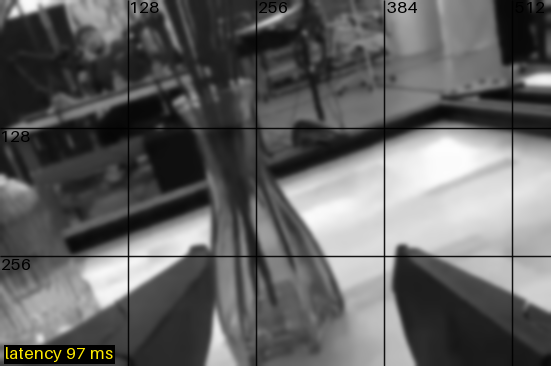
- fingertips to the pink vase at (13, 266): 0.216 m
